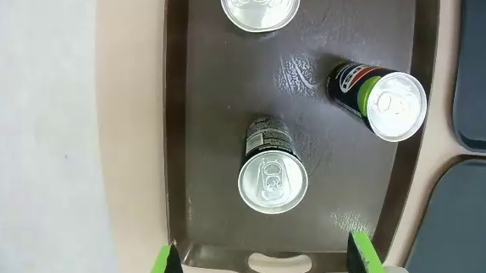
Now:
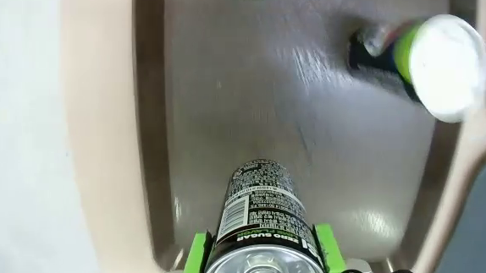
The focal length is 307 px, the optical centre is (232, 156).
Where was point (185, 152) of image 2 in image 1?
[197, 161]
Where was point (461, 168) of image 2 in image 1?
[424, 177]
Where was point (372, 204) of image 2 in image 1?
[347, 205]
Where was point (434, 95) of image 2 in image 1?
[384, 127]
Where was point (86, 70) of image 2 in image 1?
[118, 92]
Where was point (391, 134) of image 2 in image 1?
[362, 149]
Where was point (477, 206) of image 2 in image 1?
[438, 208]
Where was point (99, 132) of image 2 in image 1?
[127, 143]
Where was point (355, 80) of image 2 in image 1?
[333, 106]
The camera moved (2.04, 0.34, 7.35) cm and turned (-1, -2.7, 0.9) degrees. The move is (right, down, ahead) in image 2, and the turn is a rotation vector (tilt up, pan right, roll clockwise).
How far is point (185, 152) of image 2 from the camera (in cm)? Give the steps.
In image 1: (197, 161)
Lens distortion: small
Corrected for the turn = (197, 161) rotated by (1, 2.7, -0.9) degrees = (212, 156)
Shift in x = 212 − 185 = 27 px
Pixels from centre = 212 − 232 = -20 px
Depth = (focal length × move right − pixels from centre × move ahead) ÷ shift = (307 × 2.04 − (-20) × 7.35) ÷ 27 = (626.28 − (-147)) ÷ 27 = 773.28 ÷ 27 = 28.6 cm
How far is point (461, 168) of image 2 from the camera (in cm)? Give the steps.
In image 1: (424, 177)
Lens distortion: too large to triangulate
Estimated depth ≈ 28.7 cm
